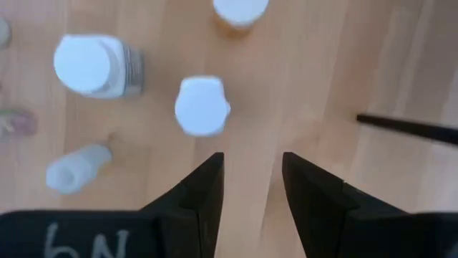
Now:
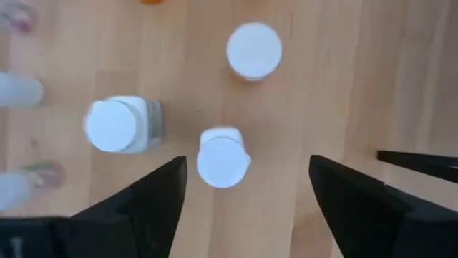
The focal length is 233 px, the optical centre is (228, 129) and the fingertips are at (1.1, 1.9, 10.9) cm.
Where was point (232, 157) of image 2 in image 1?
[212, 105]
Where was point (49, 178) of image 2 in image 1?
[19, 126]
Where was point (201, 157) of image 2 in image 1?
[180, 101]
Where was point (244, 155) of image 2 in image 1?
[224, 102]
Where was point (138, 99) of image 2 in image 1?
[113, 39]
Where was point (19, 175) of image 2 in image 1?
out of view
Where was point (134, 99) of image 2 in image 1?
[109, 39]
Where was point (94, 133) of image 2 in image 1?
[61, 68]
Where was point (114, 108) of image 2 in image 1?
[86, 43]
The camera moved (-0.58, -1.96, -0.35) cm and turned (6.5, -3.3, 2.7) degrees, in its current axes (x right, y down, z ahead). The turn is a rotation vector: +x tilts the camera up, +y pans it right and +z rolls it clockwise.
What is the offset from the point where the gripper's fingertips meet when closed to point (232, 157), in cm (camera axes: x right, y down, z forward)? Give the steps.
Same point in image 1: (212, 105)
Lens distortion: small
Without the rotation = (212, 105) rotated by (-6.5, 3.3, -2.7) degrees = (225, 132)
Shift in y = 132 - 157 = -25 px
Pixels from centre = 132 - 129 = 3 px
Depth = (focal length * move down - pixels from centre * move ahead) / shift = (233 * (-1.96) - 3 * (-0.35)) / (-25) = (-456.68 - (-1.05)) / (-25) = -455.63 / (-25) = 18.2 cm
Right of the camera = (x - centre x) * depth / focal length = (232 - 228) * 18.2 / 233 = 0.3 cm
Down from the camera = (y - centre y) * depth / focal length = (157 - 129) * 18.2 / 233 = 2.2 cm
From the fingertips = (right, down, depth) - fingertips = (0.3, 2.2, 18.2) - (1.1, 1.9, 10.9) = (-0.8, 0.3, 7.3) cm
Between the fingers? no
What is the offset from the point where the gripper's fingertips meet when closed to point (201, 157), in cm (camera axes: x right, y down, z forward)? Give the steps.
Same point in image 1: (180, 101)
Lens distortion: small
Without the rotation = (180, 101) rotated by (-6.5, 3.3, -2.7) degrees = (193, 130)
Shift in y = 130 - 157 = -27 px
Pixels from centre = 130 - 129 = 1 px
Depth = (focal length * move down - pixels from centre * move ahead) / shift = (233 * (-1.96) - 1 * (-0.35)) / (-27) = (-456.68 - (-0.35)) / (-27) = -456.33 / (-27) = 16.9 cm
Right of the camera = (x - centre x) * depth / focal length = (201 - 228) * 16.9 / 233 = -2.0 cm
Down from the camera = (y - centre y) * depth / focal length = (157 - 129) * 16.9 / 233 = 2.0 cm
From the fingertips = (right, down, depth) - fingertips = (-2.0, 2.0, 16.9) - (1.1, 1.9, 10.9) = (-3.1, 0.1, 6.0) cm
Between the fingers? no
